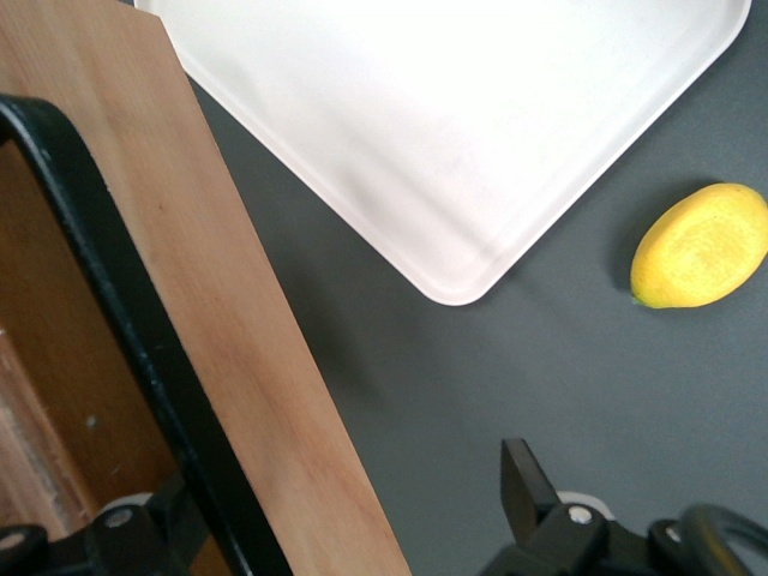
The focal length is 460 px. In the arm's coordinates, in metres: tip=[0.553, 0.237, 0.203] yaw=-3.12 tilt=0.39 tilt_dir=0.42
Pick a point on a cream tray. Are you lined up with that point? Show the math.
Cream tray: at (456, 108)
Going straight down, the gripper lands at: (478, 283)
Error right in the image ≈ -0.018 m
Error up in the image ≈ 0.125 m
Image right, in the arm's axes = (cos(yaw), sin(yaw)) = (cos(-3.12), sin(-3.12)) = (-1.000, -0.022)
Image up, in the arm's axes = (-sin(yaw), cos(yaw)) = (0.022, -1.000)
Move = error right * image right + error up * image up = -0.018 * (-1.000, -0.022) + 0.125 * (0.022, -1.000) = (0.021, -0.125) m
Target = tip + move = (0.553, 0.237) + (0.021, -0.125) = (0.574, 0.112) m
Distance to move = sqrt(0.021^2 + (-0.125)^2) = 0.127 m
Lined up (within 0.02 m)? 0.127 >= 0.02, so no
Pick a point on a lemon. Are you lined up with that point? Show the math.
Lemon: at (699, 245)
Going straight down, the gripper lands at: (478, 283)
Error right in the image ≈ 0.133 m
Error up in the image ≈ 0.041 m
Image right, in the arm's axes = (cos(yaw), sin(yaw)) = (cos(-3.12), sin(-3.12)) = (-1.000, -0.022)
Image up, in the arm's axes = (-sin(yaw), cos(yaw)) = (0.022, -1.000)
Move = error right * image right + error up * image up = 0.133 * (-1.000, -0.022) + 0.041 * (0.022, -1.000) = (-0.132, -0.044) m
Target = tip + move = (0.553, 0.237) + (-0.132, -0.044) = (0.421, 0.193) m
Distance to move = sqrt((-0.132)^2 + (-0.044)^2) = 0.139 m
Lined up (within 0.02 m)? 0.139 >= 0.02, so no
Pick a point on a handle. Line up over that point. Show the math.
Handle: at (144, 341)
Going straight down, the gripper lands at: (478, 283)
Error right in the image ≈ -0.028 m
Error up in the image ≈ 0.055 m, ignoring height (the point only appears below the landing spot because of the viewpoint)
Image right, in the arm's axes = (cos(yaw), sin(yaw)) = (cos(-3.12), sin(-3.12)) = (-1.000, -0.022)
Image up, in the arm's axes = (-sin(yaw), cos(yaw)) = (0.022, -1.000)
Move = error right * image right + error up * image up = -0.028 * (-1.000, -0.022) + 0.055 * (0.022, -1.000) = (0.029, -0.054) m
Target = tip + move = (0.553, 0.237) + (0.029, -0.054) = (0.582, 0.183) m
Distance to move = sqrt(0.029^2 + (-0.054)^2) = 0.061 m
Lined up before the move (within 0.02 m)? 0.061 >= 0.02, so no
